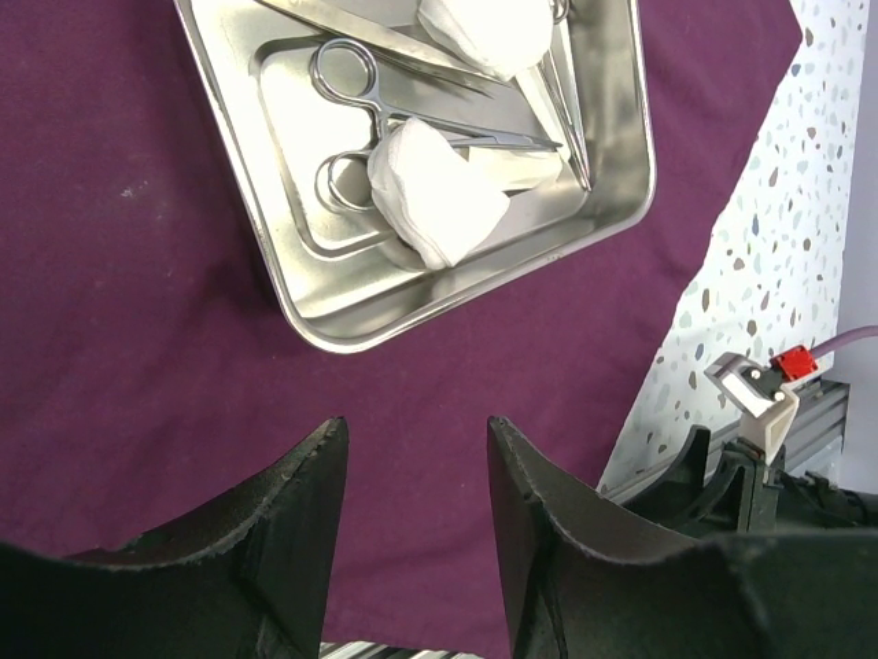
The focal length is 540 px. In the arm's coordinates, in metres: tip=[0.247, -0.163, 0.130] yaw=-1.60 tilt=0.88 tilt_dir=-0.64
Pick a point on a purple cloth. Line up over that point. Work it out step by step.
Purple cloth: pixel (157, 380)
Where the gripper would land: (281, 355)
Error right in the image ≈ -0.050 m
Error up in the image ≈ -0.004 m
Image right, in the arm's axes = (cos(yaw), sin(yaw)) = (cos(-1.60), sin(-1.60)) = (-0.029, -1.000)
Image up, in the arm's axes = (-sin(yaw), cos(yaw)) = (1.000, -0.029)
Move = error right × image right + error up × image up = -0.050 × (-0.029, -1.000) + (-0.004) × (1.000, -0.029) = (-0.003, 0.050) m
New position = tip + move = (0.247, -0.163) + (-0.003, 0.050) = (0.244, -0.113) m
Distance to move = √((-0.003)² + 0.050²) = 0.050 m
Lined up before the move (within 0.02 m)? 0.050 ≥ 0.02, so no
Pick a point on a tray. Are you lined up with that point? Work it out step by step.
Tray: pixel (351, 287)
Where the gripper would land: (281, 355)
Error right in the image ≈ 0.035 m
Error up in the image ≈ 0.029 m
Image right, in the arm's axes = (cos(yaw), sin(yaw)) = (cos(-1.60), sin(-1.60)) = (-0.029, -1.000)
Image up, in the arm's axes = (-sin(yaw), cos(yaw)) = (1.000, -0.029)
Move = error right × image right + error up × image up = 0.035 × (-0.029, -1.000) + 0.029 × (1.000, -0.029) = (0.028, -0.036) m
New position = tip + move = (0.247, -0.163) + (0.028, -0.036) = (0.275, -0.199) m
Distance to move = √(0.028² + (-0.036)²) = 0.046 m
Lined up (within 0.02 m)? 0.046 ≥ 0.02, so no
